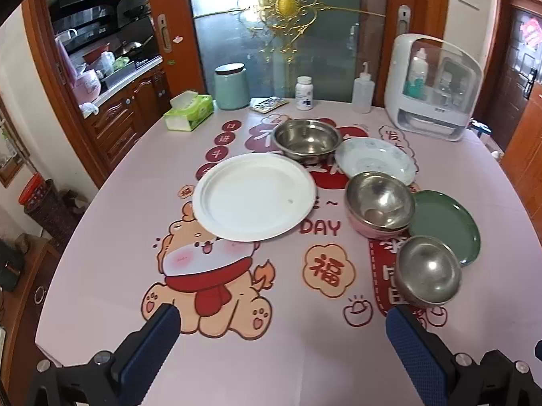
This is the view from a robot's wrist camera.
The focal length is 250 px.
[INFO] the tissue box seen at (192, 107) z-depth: 0.609 m.
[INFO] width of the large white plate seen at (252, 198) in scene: 0.229 m.
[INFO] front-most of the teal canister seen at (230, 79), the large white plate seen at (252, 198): The large white plate.
